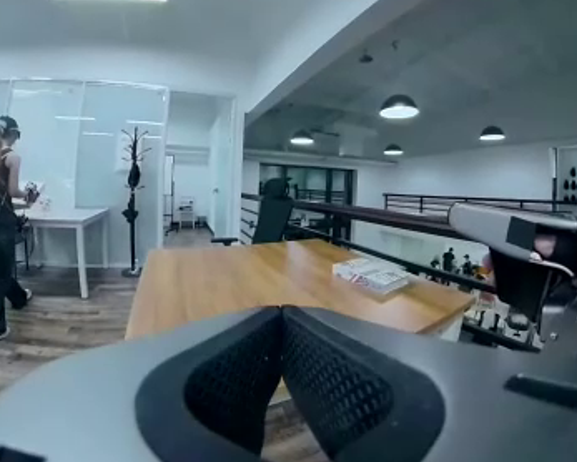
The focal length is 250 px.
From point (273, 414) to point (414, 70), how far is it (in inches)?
187.01

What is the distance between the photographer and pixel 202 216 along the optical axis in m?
6.790

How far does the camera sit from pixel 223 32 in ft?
10.396

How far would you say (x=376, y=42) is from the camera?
2820 millimetres

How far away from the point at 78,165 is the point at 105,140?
518 millimetres

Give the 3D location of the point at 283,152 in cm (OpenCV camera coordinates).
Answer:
(-12.9, -207.9, 637.8)

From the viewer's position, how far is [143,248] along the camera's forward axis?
3411 mm

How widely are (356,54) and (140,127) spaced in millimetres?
3437

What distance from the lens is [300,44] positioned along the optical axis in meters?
2.017

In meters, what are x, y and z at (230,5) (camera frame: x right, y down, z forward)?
(-0.891, -3.375, 2.813)

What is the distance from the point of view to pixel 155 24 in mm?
2717

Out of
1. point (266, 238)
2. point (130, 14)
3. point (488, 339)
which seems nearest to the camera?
point (488, 339)

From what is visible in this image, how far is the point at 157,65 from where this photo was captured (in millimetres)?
2923

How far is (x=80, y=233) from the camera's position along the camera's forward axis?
82.76 inches

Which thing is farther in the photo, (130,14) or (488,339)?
(130,14)

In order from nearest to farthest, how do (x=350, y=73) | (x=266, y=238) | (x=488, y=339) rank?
(x=488, y=339), (x=266, y=238), (x=350, y=73)

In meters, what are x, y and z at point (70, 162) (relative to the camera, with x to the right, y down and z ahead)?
(-3.024, -0.841, 2.722)

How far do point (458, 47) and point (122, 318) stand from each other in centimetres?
518.0

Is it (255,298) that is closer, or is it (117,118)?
(255,298)

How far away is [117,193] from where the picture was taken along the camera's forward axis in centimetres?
309.8

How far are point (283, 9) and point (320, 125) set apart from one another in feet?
11.638

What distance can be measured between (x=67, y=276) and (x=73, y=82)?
106.20 inches

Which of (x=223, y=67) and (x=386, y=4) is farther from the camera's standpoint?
(x=223, y=67)
